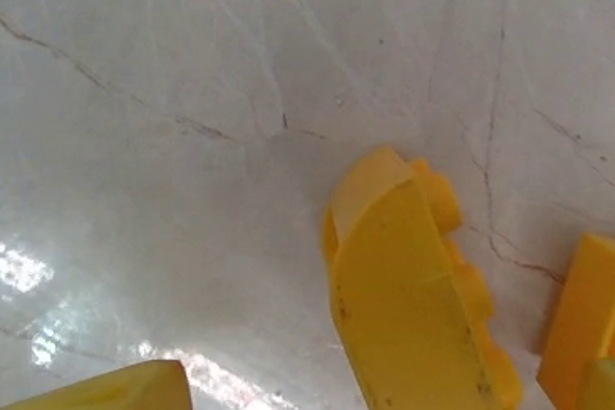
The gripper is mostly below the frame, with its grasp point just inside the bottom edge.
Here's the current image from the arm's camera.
fingertips → the curved yellow brick @ column 419, row 363 (cm) ... 1
